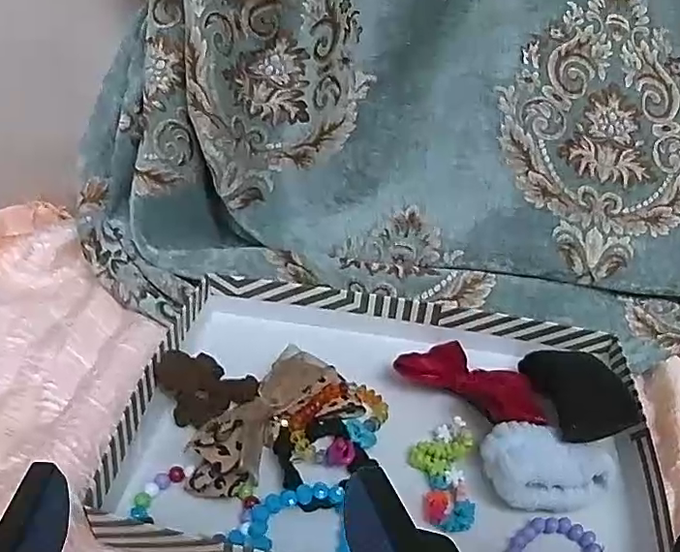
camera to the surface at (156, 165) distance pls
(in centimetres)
Approximately 48 centimetres.
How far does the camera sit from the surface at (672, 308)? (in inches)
Approximately 19 inches.
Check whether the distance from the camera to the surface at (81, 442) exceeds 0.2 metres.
Yes.
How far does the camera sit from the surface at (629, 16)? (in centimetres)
Approximately 46 centimetres.
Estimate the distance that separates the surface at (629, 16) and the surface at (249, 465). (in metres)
Approximately 0.49 metres.
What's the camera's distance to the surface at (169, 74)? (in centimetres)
Approximately 46 centimetres.
